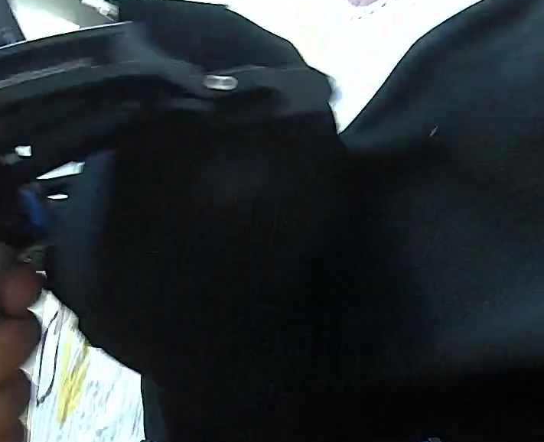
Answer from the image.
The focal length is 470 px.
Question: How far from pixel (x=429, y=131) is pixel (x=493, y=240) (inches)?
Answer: 2.0in.

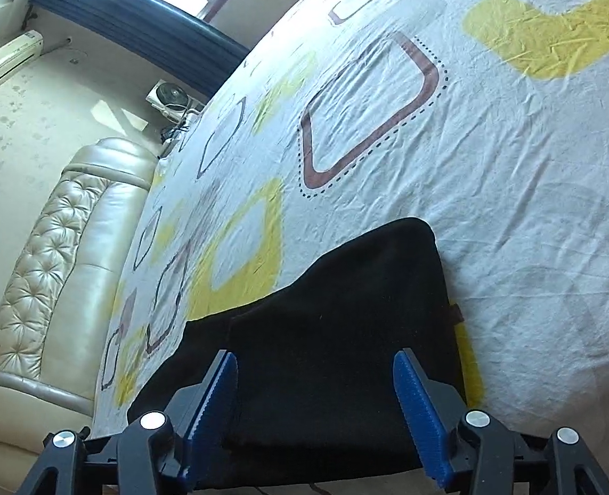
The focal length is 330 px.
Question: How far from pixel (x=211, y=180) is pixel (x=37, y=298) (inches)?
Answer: 41.2in.

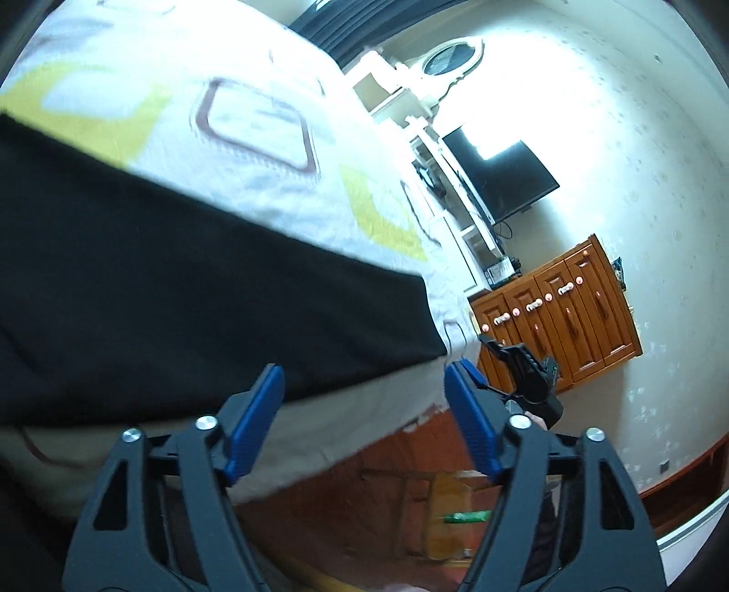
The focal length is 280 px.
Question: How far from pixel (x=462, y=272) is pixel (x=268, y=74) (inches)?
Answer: 53.4in.

